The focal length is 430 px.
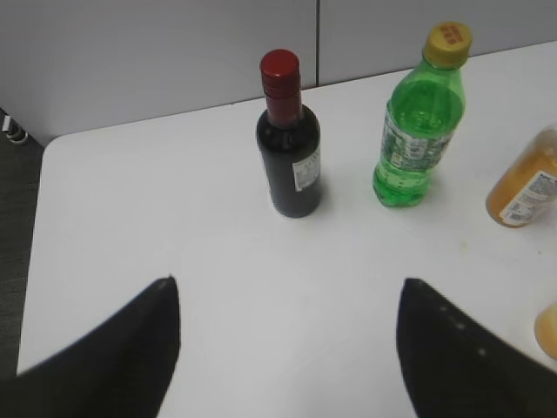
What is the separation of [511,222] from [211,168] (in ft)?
1.181

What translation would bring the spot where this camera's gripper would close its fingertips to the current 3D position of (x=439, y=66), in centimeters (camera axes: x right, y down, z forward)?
(11.6, -13.0, 20.2)

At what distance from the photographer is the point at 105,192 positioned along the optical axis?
566mm

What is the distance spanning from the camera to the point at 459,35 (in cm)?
31.3

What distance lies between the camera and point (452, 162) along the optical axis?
51.8 centimetres

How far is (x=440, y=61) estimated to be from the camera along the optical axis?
1.040ft

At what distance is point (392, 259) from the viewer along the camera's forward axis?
47.5 centimetres

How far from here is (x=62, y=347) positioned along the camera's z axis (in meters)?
0.478

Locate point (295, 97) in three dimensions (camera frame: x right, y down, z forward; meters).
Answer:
(0.012, -0.080, 0.344)

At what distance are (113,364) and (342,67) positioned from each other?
553mm

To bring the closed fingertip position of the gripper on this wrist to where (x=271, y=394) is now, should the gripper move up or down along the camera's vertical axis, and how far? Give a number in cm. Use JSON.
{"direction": "down", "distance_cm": 16.5}

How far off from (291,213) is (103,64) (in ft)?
0.950

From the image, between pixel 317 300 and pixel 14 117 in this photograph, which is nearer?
pixel 317 300

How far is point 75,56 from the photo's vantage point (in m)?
0.503

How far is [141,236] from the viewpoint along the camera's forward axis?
1.736ft

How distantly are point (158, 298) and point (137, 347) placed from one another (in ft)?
0.050

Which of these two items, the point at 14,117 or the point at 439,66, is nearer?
the point at 439,66

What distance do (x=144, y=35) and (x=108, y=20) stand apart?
0.040m

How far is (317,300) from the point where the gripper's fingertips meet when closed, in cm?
35.7

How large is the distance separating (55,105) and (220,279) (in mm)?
320

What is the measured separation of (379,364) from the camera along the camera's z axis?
42.9 cm

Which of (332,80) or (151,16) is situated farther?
(332,80)

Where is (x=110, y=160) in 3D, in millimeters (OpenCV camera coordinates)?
(-233, -50, 589)

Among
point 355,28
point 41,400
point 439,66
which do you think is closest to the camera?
point 41,400

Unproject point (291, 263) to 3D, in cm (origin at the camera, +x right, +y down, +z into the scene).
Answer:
(1.3, 7.6, 48.9)

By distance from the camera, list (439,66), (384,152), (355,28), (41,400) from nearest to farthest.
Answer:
(41,400)
(439,66)
(384,152)
(355,28)

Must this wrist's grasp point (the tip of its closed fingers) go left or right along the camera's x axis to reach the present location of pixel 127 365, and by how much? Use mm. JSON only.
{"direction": "left", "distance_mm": 33}
